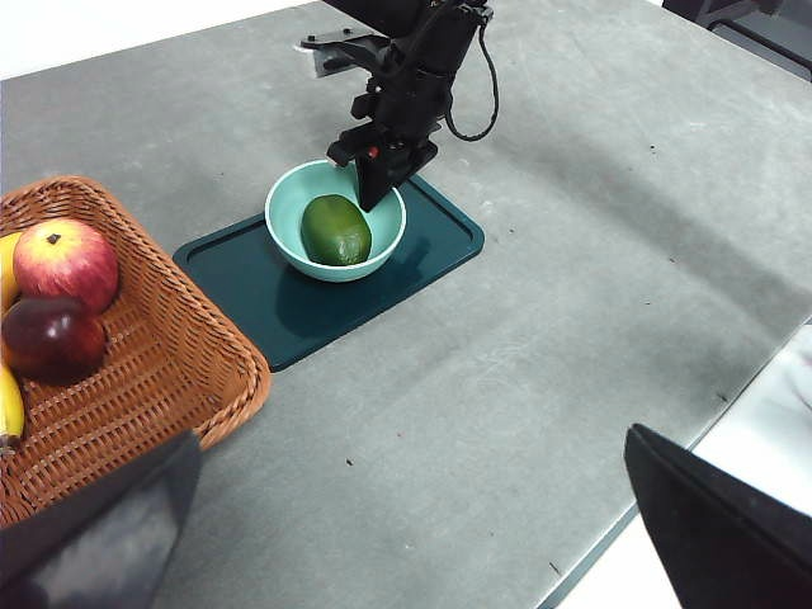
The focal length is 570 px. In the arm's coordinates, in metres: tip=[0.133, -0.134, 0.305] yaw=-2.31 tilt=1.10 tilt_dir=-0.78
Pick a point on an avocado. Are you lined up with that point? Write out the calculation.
Avocado: at (336, 229)
Going straight down, the gripper lands: below the picture
Offset right in the picture ≈ -0.053 m
Offset up in the picture ≈ 0.320 m
Picture right, in the arm's axes = (cos(yaw), sin(yaw)) = (cos(-2.31), sin(-2.31)) = (-0.674, -0.739)
Picture up, in the arm's axes = (-sin(yaw), cos(yaw)) = (0.739, -0.674)
Move = offset right × picture right + offset up × picture up = -0.053 × (-0.674, -0.739) + 0.320 × (0.739, -0.674) = (0.272, -0.177) m
Target = tip + move = (0.133, -0.134) + (0.272, -0.177) = (0.405, -0.311) m
Distance to move = √(0.272² + (-0.177)²) = 0.325 m
Lined up (within 0.02 m)? 0.325 ≥ 0.02, so no
